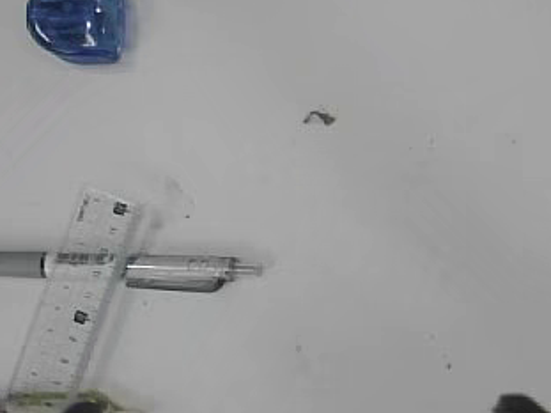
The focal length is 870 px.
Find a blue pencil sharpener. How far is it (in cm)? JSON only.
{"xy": [77, 13], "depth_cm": 37.6}
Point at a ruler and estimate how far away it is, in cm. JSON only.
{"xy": [89, 270], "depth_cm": 37.9}
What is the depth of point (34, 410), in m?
0.382
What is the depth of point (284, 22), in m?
0.383
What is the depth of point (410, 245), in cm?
37.5
